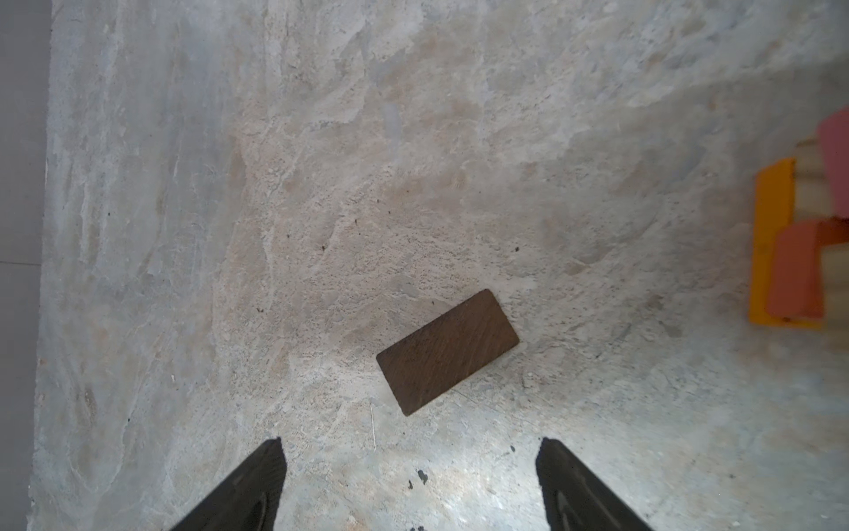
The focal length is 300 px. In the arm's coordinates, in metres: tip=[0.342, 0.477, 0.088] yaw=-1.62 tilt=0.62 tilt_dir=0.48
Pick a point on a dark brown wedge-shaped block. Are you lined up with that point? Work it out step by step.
Dark brown wedge-shaped block: pixel (429, 362)
Going straight down, the gripper lands at: (448, 397)
Error right in the image ≈ -0.010 m
Error up in the image ≈ 0.017 m
Image right, in the arm's axes = (cos(yaw), sin(yaw)) = (cos(-1.62), sin(-1.62)) = (-0.049, -0.999)
Image up, in the arm's axes = (-sin(yaw), cos(yaw)) = (0.999, -0.049)
Move = error right · image right + error up · image up = -0.010 · (-0.049, -0.999) + 0.017 · (0.999, -0.049) = (0.017, 0.009) m
New position = tip + move = (0.342, 0.477) + (0.017, 0.009) = (0.359, 0.486) m
Length of the move = √(0.017² + 0.009²) = 0.019 m
Lined up (within 0.02 m)? 0.019 < 0.02, so yes
